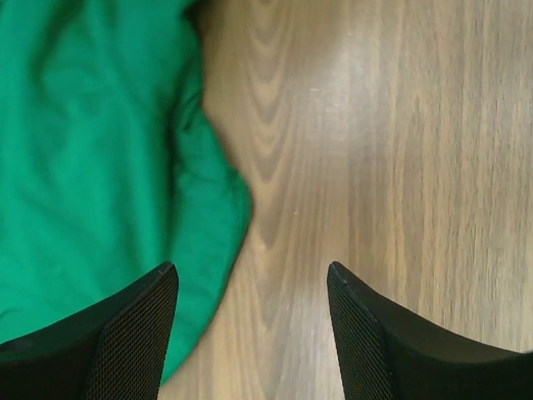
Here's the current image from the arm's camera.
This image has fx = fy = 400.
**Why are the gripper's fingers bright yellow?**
They're black, not yellow.

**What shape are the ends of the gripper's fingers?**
They taper to rounded, blunt tips.

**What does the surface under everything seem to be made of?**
It looks like wood, or something with a wood-grain finish.

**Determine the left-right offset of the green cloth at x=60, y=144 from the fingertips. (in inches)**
left 4.2

